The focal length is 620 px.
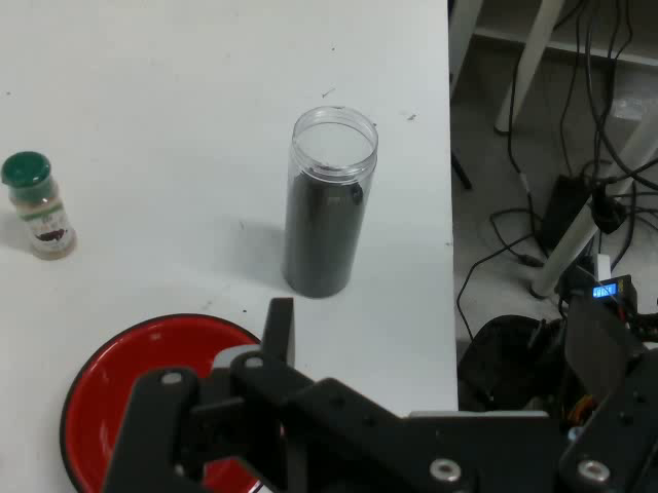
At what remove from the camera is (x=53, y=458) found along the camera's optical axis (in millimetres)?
470

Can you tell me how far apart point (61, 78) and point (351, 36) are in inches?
13.49

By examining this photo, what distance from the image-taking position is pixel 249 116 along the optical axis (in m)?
0.686

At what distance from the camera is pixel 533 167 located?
1.420m

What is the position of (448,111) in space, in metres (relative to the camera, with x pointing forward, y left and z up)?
(0.717, -0.137, 0.155)

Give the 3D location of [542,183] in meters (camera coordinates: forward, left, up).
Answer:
(1.397, -0.475, 0.140)

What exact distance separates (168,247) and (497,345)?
24.45 inches

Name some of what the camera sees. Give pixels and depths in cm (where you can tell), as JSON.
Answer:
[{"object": "red bowl", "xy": [114, 390], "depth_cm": 45.7}, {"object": "bench", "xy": [155, 82], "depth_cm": 70.3}, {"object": "tall clear jar", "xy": [326, 206]}]

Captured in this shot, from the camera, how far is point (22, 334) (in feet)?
1.714

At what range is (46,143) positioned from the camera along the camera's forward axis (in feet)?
2.102

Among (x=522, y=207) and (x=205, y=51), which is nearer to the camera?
(x=205, y=51)

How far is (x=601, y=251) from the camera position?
1.311 m

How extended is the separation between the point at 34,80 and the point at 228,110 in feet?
0.703

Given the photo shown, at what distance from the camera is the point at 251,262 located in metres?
0.580

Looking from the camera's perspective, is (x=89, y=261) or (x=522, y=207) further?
(x=522, y=207)

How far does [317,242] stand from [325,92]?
0.286 meters

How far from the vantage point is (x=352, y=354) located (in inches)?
21.05

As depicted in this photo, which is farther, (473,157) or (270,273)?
(473,157)
